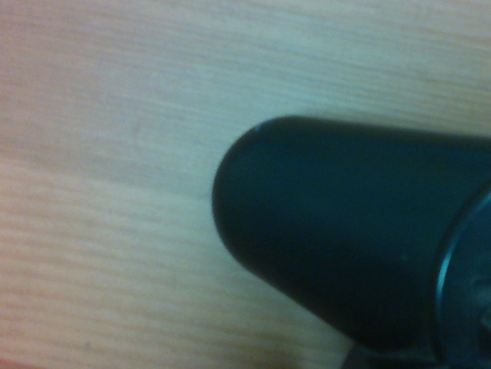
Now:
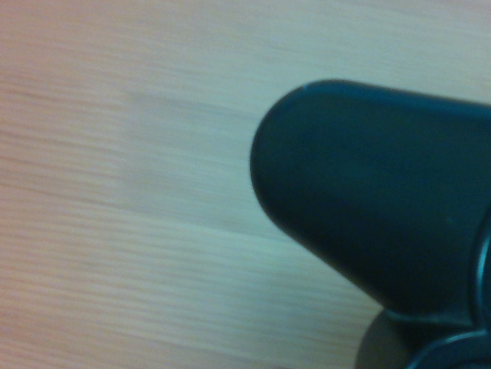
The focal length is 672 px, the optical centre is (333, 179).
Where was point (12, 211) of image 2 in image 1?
out of view
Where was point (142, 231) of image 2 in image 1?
out of view
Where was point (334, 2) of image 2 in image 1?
out of view
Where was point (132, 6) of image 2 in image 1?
out of view
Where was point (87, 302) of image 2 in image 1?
out of view
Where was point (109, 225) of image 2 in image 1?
out of view
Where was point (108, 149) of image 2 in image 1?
out of view
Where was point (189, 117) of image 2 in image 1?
out of view
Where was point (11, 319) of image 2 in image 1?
out of view
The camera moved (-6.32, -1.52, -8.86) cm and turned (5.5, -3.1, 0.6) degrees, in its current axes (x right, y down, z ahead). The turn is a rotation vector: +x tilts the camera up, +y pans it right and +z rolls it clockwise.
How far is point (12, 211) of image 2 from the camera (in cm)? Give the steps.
In image 1: out of view, so can't triangulate
Depth by eye: about 24.8 cm
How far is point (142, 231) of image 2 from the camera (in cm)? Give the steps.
In image 1: out of view, so can't triangulate
Depth by eye: about 24.4 cm
